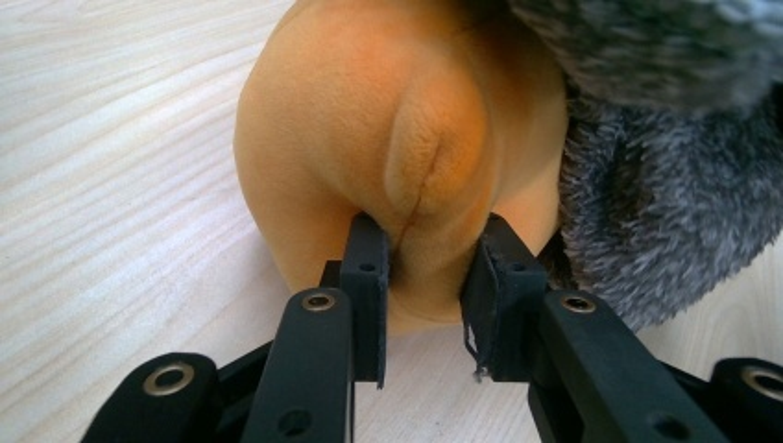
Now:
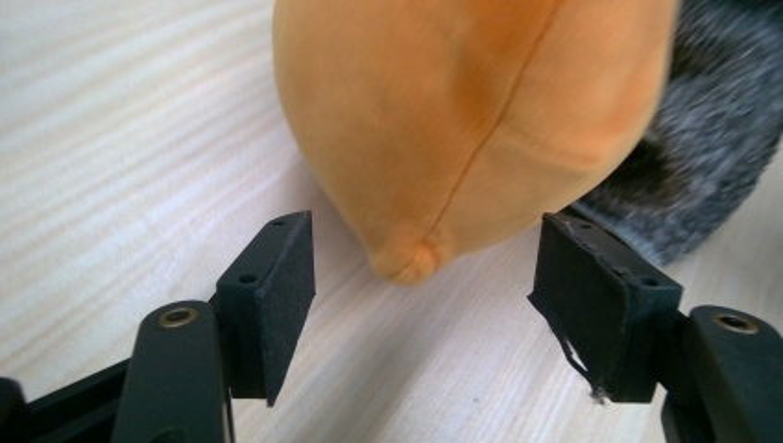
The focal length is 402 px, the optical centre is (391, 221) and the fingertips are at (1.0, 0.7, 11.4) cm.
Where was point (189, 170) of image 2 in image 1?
[187, 211]
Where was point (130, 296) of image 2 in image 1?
[131, 325]
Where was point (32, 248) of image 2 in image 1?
[47, 281]
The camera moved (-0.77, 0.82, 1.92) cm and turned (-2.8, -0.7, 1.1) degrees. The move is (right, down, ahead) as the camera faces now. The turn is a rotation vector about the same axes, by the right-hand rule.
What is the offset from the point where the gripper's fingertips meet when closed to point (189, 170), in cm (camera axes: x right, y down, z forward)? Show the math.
Match in image 1: (187, 211)
Lens distortion: small
Without the rotation = (187, 211) rotated by (2.8, 0.7, -1.1) degrees = (192, 195)
Shift in y = 195 - 170 = 25 px
Pixels from centre = 195 - 221 = -26 px
Depth = (focal length * move down - pixels from centre * move ahead) / shift = (402 * 0.82 - (-26) * 1.92) / 25 = (329.64 - (-49.92)) / 25 = 379.56 / 25 = 15.2 cm
Right of the camera = (x - centre x) * depth / focal length = (189 - 391) * 15.2 / 402 = -7.6 cm
Down from the camera = (y - centre y) * depth / focal length = (170 - 221) * 15.2 / 402 = -1.9 cm
Offset = (right, down, depth) - fingertips = (-7.6, -1.9, 15.2) - (1.0, 0.7, 11.4) = (-8.6, -2.6, 3.8) cm
Between the fingers? no
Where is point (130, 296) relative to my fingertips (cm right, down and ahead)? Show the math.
Match in image 1: (131, 325)
Lens distortion: small
Without the rotation = (131, 325) rotated by (2.8, 0.7, -1.1) degrees = (143, 308)
Shift in x = 143 - 130 = 13 px
Pixels from centre = 143 - 391 = -248 px
Depth = (focal length * move right - pixels from centre * move ahead) / shift = (402 * (-0.77) - (-248) * 1.92) / 13 = (-309.54 - (-476.16)) / 13 = 166.62 / 13 = 12.8 cm
Right of the camera = (x - centre x) * depth / focal length = (130 - 391) * 12.8 / 402 = -8.3 cm
Down from the camera = (y - centre y) * depth / focal length = (296 - 221) * 12.8 / 402 = 2.4 cm
Offset = (right, down, depth) - fingertips = (-8.3, 2.4, 12.8) - (1.0, 0.7, 11.4) = (-9.3, 1.7, 1.4) cm
Between the fingers? no
